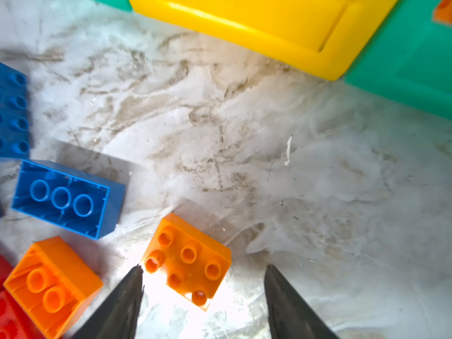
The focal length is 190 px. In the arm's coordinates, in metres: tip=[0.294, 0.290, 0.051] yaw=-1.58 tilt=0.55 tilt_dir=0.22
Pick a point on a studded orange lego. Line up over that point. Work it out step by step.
Studded orange lego: at (184, 254)
Spot straight below the gripper: (207, 267)
Offset right in the image ≈ -0.013 m
Offset up in the image ≈ 0.007 m
Image right, in the arm's axes = (cos(yaw), sin(yaw)) = (cos(-1.58), sin(-1.58)) = (-0.009, -1.000)
Image up, in the arm's axes = (-sin(yaw), cos(yaw)) = (1.000, -0.009)
Move = offset right · image right + offset up · image up = -0.013 · (-0.009, -1.000) + 0.007 · (1.000, -0.009) = (0.007, 0.013) m
New position = tip + move = (0.294, 0.290) + (0.007, 0.013) = (0.301, 0.303) m
Distance to move = √(0.007² + 0.013²) = 0.015 m
Already lined up (within 0.02 m)? 0.015 < 0.02, so yes
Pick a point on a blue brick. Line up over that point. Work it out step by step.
Blue brick: at (76, 200)
Spot straight below the gripper: (207, 267)
Offset right in the image ≈ -0.084 m
Offset up in the image ≈ 0.033 m
Image right, in the arm's axes = (cos(yaw), sin(yaw)) = (cos(-1.58), sin(-1.58)) = (-0.009, -1.000)
Image up, in the arm's axes = (-sin(yaw), cos(yaw)) = (1.000, -0.009)
Move = offset right · image right + offset up · image up = -0.084 · (-0.009, -1.000) + 0.033 · (1.000, -0.009) = (0.034, 0.084) m
New position = tip + move = (0.294, 0.290) + (0.034, 0.084) = (0.328, 0.374) m
Distance to move = √(0.034² + 0.084²) = 0.091 m
Already lined up (within 0.02 m)? 0.091 ≥ 0.02, so no
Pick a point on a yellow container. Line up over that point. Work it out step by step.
Yellow container: at (314, 34)
Spot straight below the gripper: (207, 267)
Offset right in the image ≈ 0.051 m
Offset up in the image ≈ 0.108 m
Image right, in the arm's axes = (cos(yaw), sin(yaw)) = (cos(-1.58), sin(-1.58)) = (-0.009, -1.000)
Image up, in the arm's axes = (-sin(yaw), cos(yaw)) = (1.000, -0.009)
Move = offset right · image right + offset up · image up = 0.051 · (-0.009, -1.000) + 0.108 · (1.000, -0.009) = (0.108, -0.052) m
New position = tip + move = (0.294, 0.290) + (0.108, -0.052) = (0.402, 0.238) m
Distance to move = √(0.108² + (-0.052)²) = 0.120 m
Already lined up (within 0.02 m)? 0.120 ≥ 0.02, so no
